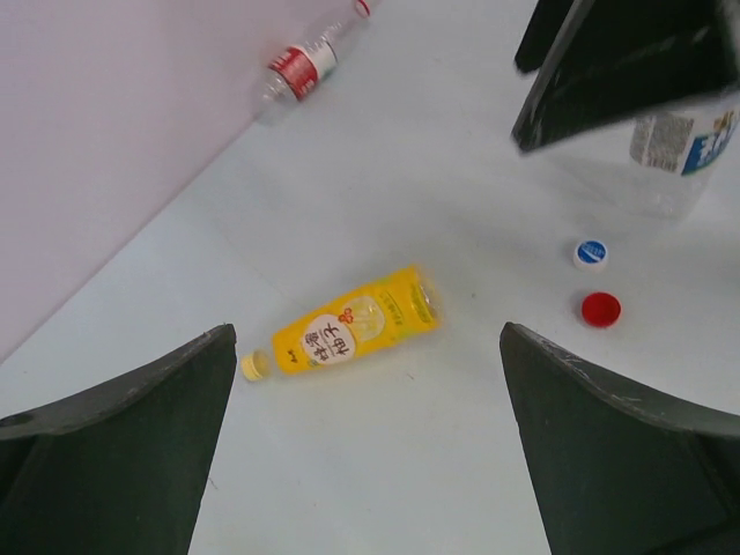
Question: In the camera image, which way should you not move to go from the red cap at (599, 309) toward the yellow bottle at (391, 309), left or right?
[A] left
[B] right
Answer: B

Question: If a vertical line swept across the image from left to right, which would it hit last: the white label at (327, 341) or the red cap at (599, 309)?
[A] the red cap
[B] the white label
Answer: A

Question: If someone pokes the left side of the yellow bottle at (391, 309) from the camera's perspective, does it slide closer or farther with respect to the yellow cap at (256, 364)?
[A] closer
[B] farther
Answer: B

